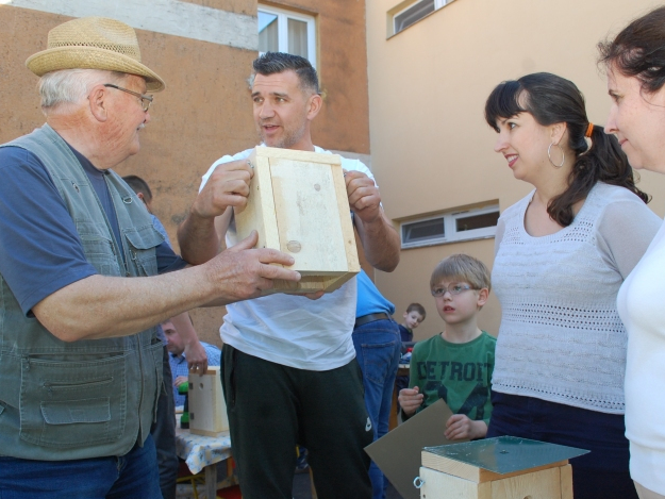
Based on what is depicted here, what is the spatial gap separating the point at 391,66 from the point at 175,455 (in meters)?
7.22

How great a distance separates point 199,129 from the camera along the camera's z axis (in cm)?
710

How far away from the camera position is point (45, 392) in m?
1.59

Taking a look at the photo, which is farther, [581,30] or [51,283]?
[581,30]

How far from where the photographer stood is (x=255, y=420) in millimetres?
2284

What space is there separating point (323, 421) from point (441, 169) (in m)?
6.47

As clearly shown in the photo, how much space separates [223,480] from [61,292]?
2.84 metres

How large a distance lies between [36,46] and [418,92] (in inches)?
193

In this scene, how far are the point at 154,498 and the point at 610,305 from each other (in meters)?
1.51

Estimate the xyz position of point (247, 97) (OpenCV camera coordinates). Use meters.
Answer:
(-1.01, -1.81, 7.40)

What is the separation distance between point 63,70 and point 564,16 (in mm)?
6316

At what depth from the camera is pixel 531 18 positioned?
716 centimetres

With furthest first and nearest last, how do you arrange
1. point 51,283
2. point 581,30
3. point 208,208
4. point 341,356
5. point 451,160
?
1. point 451,160
2. point 581,30
3. point 341,356
4. point 208,208
5. point 51,283

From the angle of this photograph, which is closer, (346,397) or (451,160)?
(346,397)

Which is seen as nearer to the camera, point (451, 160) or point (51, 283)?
point (51, 283)

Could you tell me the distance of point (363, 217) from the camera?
2256 mm

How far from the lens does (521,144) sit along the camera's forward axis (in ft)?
7.02

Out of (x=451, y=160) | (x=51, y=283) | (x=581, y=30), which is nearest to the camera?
(x=51, y=283)

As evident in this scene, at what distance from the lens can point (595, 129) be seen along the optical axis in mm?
2134

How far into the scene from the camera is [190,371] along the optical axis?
384 cm

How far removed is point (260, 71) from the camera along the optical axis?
2.69 meters

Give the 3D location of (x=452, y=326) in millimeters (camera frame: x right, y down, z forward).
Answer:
(657, 419, 3380)

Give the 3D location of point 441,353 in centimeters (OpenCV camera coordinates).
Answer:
(58, 56, 332)
